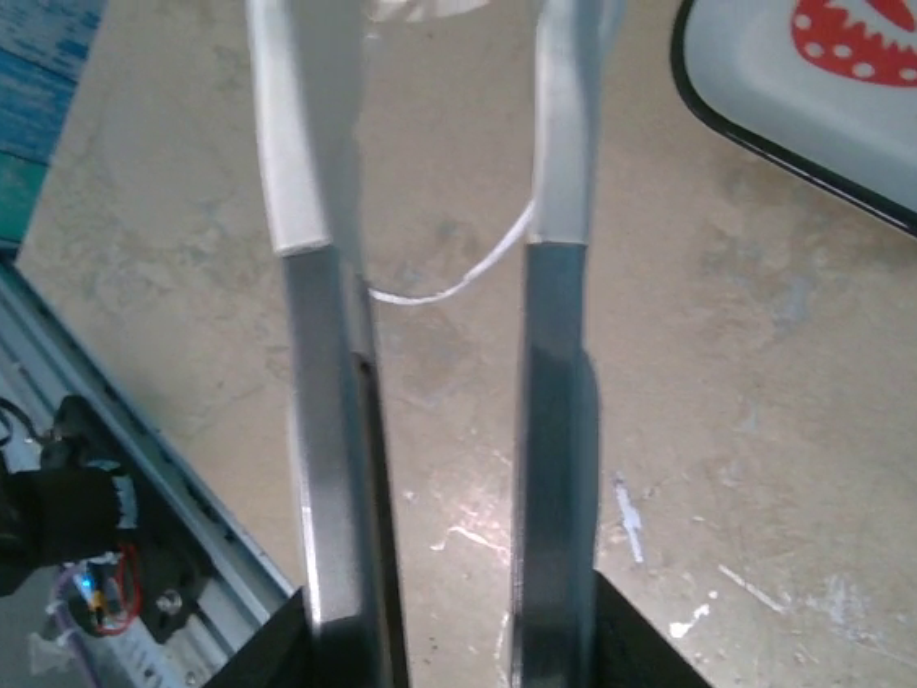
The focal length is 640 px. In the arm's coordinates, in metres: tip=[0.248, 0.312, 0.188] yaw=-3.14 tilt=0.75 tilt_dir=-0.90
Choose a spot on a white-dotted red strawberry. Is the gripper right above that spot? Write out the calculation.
White-dotted red strawberry: at (877, 33)
Where the gripper would land: (455, 603)
Gap right in the image ≈ 0.071 m
Gap up in the image ≈ 0.165 m
Image right, in the arm's axes = (cos(yaw), sin(yaw)) = (cos(-3.14), sin(-3.14)) = (-1.000, -0.002)
Image up, in the arm's axes = (-sin(yaw), cos(yaw)) = (0.002, -1.000)
Move = gap right * image right + gap up * image up = 0.071 * (-1.000, -0.002) + 0.165 * (0.002, -1.000) = (-0.071, -0.165) m
New position = tip + move = (0.248, 0.312) + (-0.071, -0.165) = (0.177, 0.147) m
Length of the move = sqrt((-0.071)^2 + (-0.165)^2) = 0.180 m
Lined up (within 0.02 m)? 0.180 >= 0.02, so no
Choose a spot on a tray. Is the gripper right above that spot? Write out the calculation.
Tray: at (787, 91)
Where the gripper would land: (455, 603)
Gap right in the image ≈ 0.043 m
Gap up in the image ≈ 0.152 m
Image right, in the arm's axes = (cos(yaw), sin(yaw)) = (cos(-3.14), sin(-3.14)) = (-1.000, -0.002)
Image up, in the arm's axes = (-sin(yaw), cos(yaw)) = (0.002, -1.000)
Move = gap right * image right + gap up * image up = 0.043 * (-1.000, -0.002) + 0.152 * (0.002, -1.000) = (-0.043, -0.152) m
New position = tip + move = (0.248, 0.312) + (-0.043, -0.152) = (0.205, 0.160) m
Length of the move = sqrt((-0.043)^2 + (-0.152)^2) = 0.158 m
Lined up (within 0.02 m)? 0.158 >= 0.02, so no
